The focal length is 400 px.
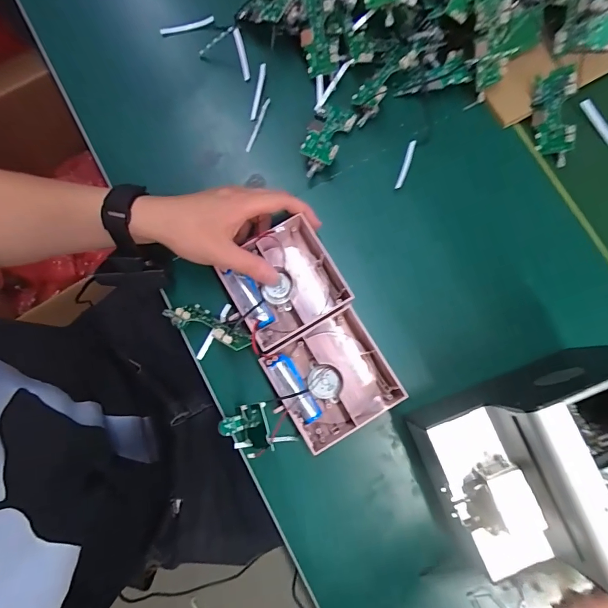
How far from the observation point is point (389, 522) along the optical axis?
399mm

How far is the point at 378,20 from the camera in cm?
43.9

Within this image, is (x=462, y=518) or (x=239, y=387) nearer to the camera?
(x=462, y=518)

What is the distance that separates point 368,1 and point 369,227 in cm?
24.1

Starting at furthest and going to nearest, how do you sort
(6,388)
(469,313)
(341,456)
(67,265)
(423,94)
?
(67,265)
(469,313)
(423,94)
(341,456)
(6,388)

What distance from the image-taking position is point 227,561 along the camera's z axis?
51.3 cm

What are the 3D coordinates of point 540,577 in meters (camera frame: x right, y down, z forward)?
(0.209, 0.241, 0.350)

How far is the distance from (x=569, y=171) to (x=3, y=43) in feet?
4.054

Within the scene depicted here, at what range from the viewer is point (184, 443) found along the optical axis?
0.513 meters

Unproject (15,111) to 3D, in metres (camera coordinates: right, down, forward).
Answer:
(-0.724, -0.482, 0.994)

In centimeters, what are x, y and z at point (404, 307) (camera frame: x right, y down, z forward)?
(14.9, 0.5, 58.8)

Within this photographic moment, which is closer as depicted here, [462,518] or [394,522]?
[462,518]

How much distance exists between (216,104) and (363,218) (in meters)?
0.573

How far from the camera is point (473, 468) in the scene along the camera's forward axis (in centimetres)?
31.8

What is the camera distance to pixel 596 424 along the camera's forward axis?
345 millimetres

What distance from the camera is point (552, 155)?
452 millimetres

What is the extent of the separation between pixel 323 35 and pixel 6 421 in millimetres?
462

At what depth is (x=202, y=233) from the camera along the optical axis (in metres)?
0.360

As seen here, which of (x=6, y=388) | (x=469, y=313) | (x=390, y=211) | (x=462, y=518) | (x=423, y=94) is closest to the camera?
(x=6, y=388)

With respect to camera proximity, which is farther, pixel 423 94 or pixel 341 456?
pixel 423 94

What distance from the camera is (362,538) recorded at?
40.7cm

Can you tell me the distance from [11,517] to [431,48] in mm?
562

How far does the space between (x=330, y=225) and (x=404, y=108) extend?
0.528 feet
